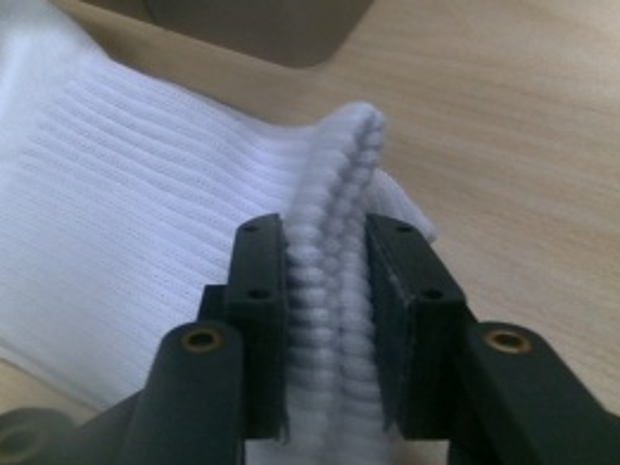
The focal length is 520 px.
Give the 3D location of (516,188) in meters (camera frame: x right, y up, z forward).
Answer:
(0.048, 0.010, 0.124)

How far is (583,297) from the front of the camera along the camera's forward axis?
4.38 inches

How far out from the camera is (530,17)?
0.482 ft

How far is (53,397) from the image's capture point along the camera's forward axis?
9.3 cm

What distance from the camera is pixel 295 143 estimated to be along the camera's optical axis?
4.39 inches

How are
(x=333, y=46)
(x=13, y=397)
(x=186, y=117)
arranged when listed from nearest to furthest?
(x=13, y=397)
(x=186, y=117)
(x=333, y=46)

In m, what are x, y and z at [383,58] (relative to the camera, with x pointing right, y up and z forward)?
(0.020, 0.049, 0.144)

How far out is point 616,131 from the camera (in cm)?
12.8

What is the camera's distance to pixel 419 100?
0.449 ft

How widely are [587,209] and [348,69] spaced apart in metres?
0.07

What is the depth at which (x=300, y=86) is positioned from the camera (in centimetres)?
14.2

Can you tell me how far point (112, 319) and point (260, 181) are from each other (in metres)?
0.04

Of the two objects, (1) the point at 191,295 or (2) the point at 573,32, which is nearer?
(1) the point at 191,295

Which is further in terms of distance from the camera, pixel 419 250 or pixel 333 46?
pixel 333 46

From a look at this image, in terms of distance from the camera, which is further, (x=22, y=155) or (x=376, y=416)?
(x=22, y=155)

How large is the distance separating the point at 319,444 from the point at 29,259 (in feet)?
0.22

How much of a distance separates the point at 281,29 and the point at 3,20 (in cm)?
7.0

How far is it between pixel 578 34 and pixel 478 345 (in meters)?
0.11

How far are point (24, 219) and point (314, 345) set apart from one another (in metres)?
0.07

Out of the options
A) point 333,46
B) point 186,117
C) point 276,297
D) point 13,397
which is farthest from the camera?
point 333,46

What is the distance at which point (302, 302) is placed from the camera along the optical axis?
87 millimetres

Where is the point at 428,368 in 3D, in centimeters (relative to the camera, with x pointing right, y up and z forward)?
(1.7, -1.9, 7.5)

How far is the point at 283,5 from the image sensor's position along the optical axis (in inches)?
4.83
